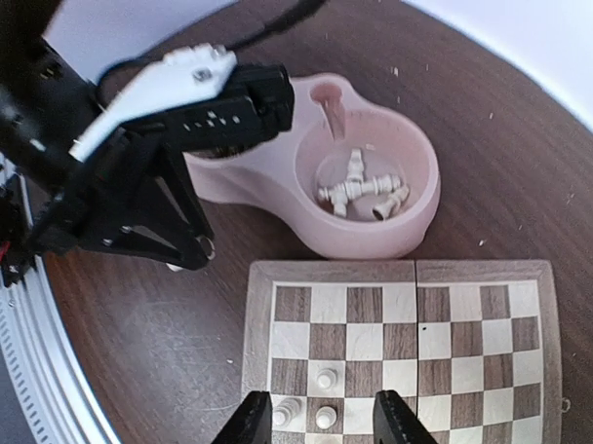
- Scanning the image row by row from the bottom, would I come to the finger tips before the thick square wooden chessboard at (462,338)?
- Yes.
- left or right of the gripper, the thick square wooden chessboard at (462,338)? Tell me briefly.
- From what I can see, right.
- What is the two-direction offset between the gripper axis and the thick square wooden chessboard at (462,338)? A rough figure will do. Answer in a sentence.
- Shift 0.12 metres right and 0.09 metres down.
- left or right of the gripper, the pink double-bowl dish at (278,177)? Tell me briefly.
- From what I can see, left.
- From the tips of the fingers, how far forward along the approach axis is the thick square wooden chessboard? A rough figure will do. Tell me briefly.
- Looks like 0.13 metres.
